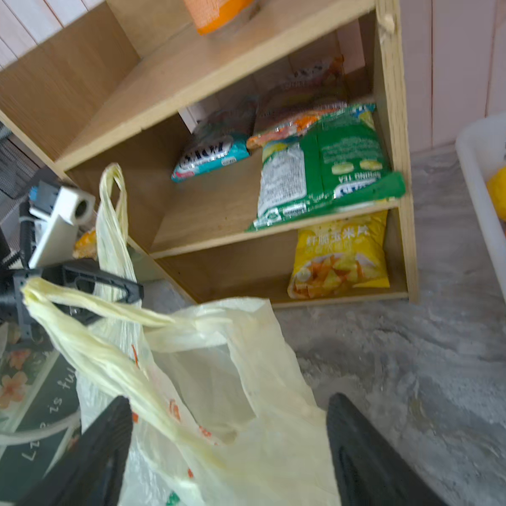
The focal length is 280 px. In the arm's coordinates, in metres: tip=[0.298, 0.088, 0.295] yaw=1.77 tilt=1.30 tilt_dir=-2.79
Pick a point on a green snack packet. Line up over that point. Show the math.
Green snack packet: pixel (324, 175)
Where the gripper would land: (368, 501)
Error right in the picture ≈ 0.064 m (measured parallel to the ground, though from here the point appears left of the landing spot)
Error up in the picture ≈ 0.192 m
Picture right, in the arm's axes = (cos(yaw), sin(yaw)) = (cos(1.77), sin(1.77)) = (-0.198, 0.980)
Picture up, in the arm's axes = (-sin(yaw), cos(yaw)) = (-0.980, -0.198)
Move = error right × picture right + error up × picture up = 0.064 × (-0.198, 0.980) + 0.192 × (-0.980, -0.198) = (-0.201, 0.025) m
Target = tip + move = (0.298, 0.088) + (-0.201, 0.025) = (0.097, 0.113) m
Distance to move = √((-0.201)² + 0.025²) = 0.203 m
Lined up to begin with (within 0.02 m)? 0.203 ≥ 0.02, so no
